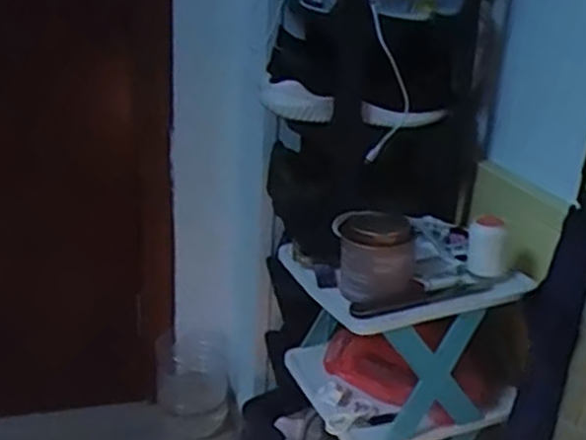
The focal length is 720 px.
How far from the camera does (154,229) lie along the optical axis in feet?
4.760

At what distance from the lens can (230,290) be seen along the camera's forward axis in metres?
1.494

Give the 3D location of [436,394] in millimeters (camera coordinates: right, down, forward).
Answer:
(169, 205, 850)

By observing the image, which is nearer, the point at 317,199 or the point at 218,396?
the point at 317,199

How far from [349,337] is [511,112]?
15.63 inches

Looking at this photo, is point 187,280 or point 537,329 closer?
point 537,329

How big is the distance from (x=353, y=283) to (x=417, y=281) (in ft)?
0.244

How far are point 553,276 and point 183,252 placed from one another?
808mm

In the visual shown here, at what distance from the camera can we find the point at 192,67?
135.4 cm

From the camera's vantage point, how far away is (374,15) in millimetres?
894

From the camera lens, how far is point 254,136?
4.529ft

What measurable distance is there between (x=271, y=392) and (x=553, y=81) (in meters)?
0.720

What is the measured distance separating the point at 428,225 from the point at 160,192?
609 millimetres

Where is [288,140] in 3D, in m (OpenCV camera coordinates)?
(-0.007, -0.123, 1.125)

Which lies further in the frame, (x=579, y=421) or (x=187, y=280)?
(x=187, y=280)

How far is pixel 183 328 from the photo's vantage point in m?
1.504

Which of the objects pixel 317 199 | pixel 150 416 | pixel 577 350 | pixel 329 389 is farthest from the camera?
pixel 150 416

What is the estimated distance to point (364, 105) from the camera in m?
0.935

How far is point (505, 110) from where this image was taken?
3.405ft

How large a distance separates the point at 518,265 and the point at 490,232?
12.9 centimetres

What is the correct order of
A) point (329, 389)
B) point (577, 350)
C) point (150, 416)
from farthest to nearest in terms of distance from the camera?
1. point (150, 416)
2. point (329, 389)
3. point (577, 350)

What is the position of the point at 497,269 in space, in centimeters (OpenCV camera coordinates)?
(24.8, 6.0, 87.0)

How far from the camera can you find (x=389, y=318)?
0.806 m
